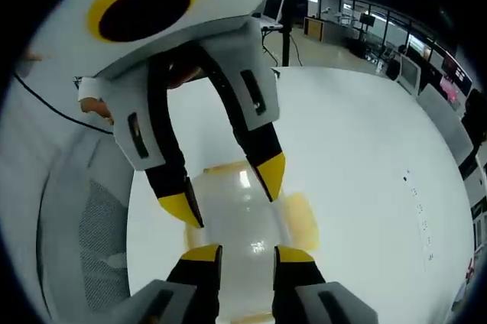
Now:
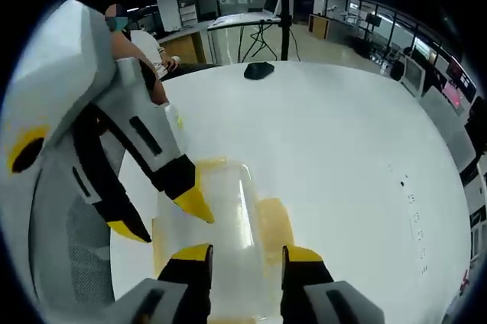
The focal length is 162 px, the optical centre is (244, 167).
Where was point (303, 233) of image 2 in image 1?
[320, 228]
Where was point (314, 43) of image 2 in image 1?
[311, 46]
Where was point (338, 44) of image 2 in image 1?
[333, 46]
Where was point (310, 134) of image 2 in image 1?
[319, 136]
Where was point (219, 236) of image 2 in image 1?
[241, 236]
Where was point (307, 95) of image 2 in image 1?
[313, 99]
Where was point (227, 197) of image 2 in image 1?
[247, 198]
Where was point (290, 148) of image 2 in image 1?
[302, 150]
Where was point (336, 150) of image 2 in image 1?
[344, 150]
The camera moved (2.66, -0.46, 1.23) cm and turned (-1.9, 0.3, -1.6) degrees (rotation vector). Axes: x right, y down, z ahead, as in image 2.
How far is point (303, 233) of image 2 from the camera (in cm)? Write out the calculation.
In image 1: (320, 228)
Lens distortion: too large to triangulate
Estimated depth ≈ 19.9 cm
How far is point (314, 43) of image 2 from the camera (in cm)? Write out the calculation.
In image 1: (311, 46)
Lens distortion: too large to triangulate
Estimated depth ≈ 246.5 cm
